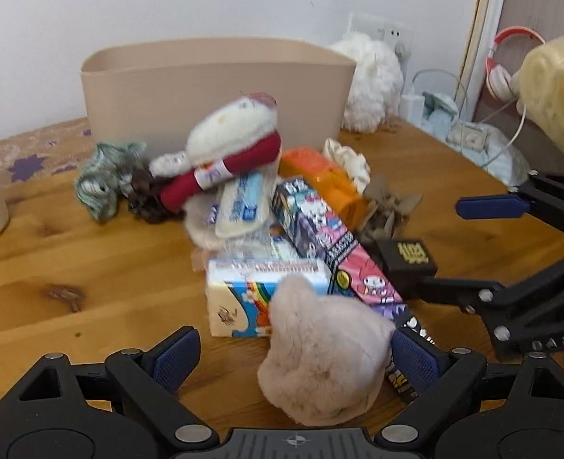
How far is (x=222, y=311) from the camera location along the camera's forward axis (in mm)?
187

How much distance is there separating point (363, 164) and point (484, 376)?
257mm

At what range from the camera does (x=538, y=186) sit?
21.1cm

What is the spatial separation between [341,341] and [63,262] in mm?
225

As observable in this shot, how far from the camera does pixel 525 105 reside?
53.5cm

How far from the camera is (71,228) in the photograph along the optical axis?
0.881ft

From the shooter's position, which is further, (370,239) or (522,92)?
(522,92)

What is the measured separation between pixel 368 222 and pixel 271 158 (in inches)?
3.63

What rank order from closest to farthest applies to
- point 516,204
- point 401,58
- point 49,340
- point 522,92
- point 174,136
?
1. point 49,340
2. point 516,204
3. point 174,136
4. point 522,92
5. point 401,58

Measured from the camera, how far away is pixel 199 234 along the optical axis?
250 millimetres

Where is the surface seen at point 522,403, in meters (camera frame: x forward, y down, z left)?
(0.057, 0.039, -0.054)

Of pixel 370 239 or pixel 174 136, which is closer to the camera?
pixel 370 239

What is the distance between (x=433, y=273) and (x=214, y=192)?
0.169 m

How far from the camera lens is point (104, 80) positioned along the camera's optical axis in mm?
255

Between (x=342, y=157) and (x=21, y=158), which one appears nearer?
(x=342, y=157)

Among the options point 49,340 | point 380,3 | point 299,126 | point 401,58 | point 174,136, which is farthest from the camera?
point 401,58

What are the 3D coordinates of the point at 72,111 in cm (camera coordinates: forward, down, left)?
(49.0, -20.3, 35.7)

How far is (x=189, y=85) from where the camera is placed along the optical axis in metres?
0.286

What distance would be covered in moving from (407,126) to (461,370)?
56.8cm

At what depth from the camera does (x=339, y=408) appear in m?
0.125

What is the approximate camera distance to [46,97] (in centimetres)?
45.2

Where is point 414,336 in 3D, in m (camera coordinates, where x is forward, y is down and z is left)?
(0.118, 0.039, -0.049)

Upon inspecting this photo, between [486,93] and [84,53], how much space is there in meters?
0.918
